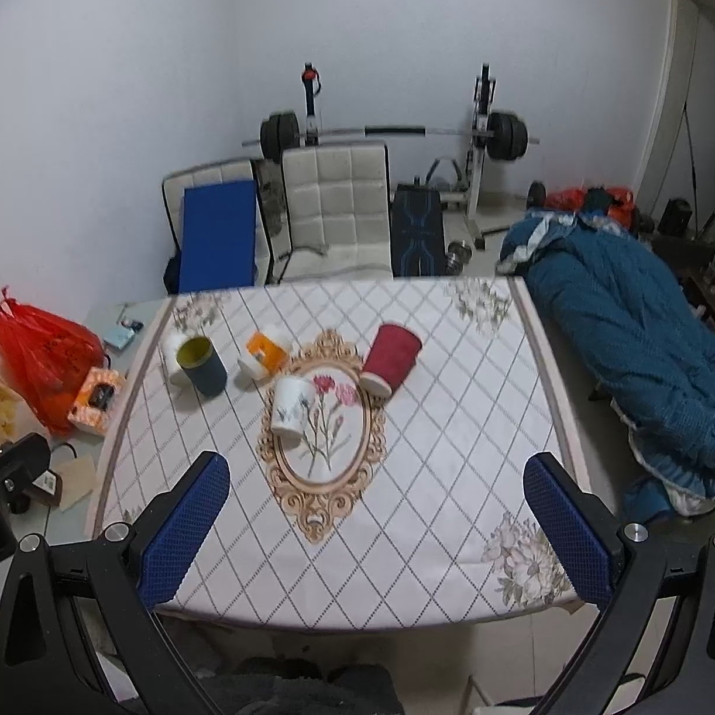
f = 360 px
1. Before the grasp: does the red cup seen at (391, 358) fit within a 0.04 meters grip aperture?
No
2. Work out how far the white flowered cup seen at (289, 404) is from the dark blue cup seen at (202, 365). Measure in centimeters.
Close to 17.0 centimeters.
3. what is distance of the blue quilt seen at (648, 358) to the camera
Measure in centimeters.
Its depth is about 103.3 centimeters.
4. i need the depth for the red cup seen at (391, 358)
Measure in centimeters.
Close to 60.3 centimeters.
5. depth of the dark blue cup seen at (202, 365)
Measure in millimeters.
Roughly 565 millimeters from the viewpoint.
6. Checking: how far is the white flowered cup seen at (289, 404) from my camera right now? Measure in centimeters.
The white flowered cup seen at (289, 404) sits about 55.9 centimeters away.
